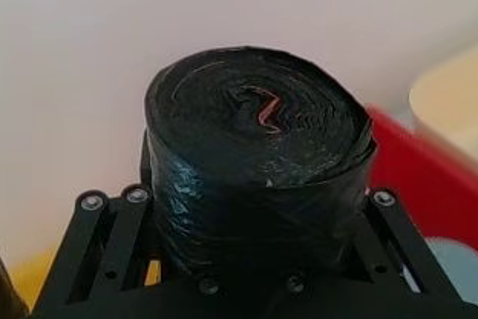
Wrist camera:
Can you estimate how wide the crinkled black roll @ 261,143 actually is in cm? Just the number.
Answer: 4.7
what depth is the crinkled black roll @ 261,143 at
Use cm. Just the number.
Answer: 12.5
